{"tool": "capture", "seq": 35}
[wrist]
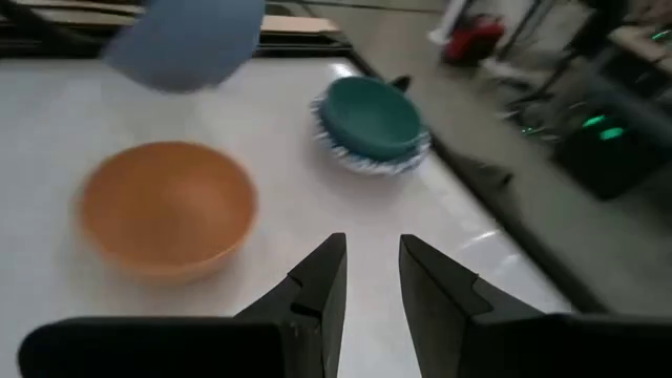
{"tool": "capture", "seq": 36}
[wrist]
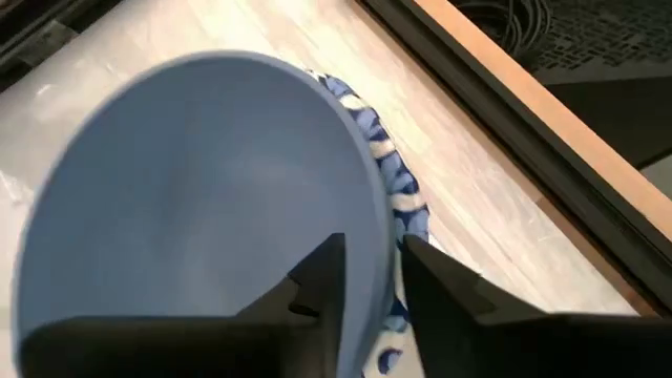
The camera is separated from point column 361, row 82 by 9 inches.
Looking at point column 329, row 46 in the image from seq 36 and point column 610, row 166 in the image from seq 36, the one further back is point column 329, row 46 in the image from seq 36.
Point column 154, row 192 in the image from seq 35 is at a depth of 14 inches.
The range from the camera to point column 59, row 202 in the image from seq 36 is 6 inches.
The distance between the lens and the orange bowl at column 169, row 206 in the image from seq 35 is 15 inches.
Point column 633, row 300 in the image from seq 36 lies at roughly 7 inches from the camera.
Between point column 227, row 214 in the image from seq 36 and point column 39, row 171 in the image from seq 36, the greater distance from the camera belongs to point column 39, row 171 in the image from seq 36.
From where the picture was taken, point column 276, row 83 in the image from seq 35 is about 24 inches away.
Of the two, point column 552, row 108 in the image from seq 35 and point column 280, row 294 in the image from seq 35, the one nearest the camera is point column 280, row 294 in the image from seq 35.
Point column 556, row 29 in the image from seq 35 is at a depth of 108 inches.
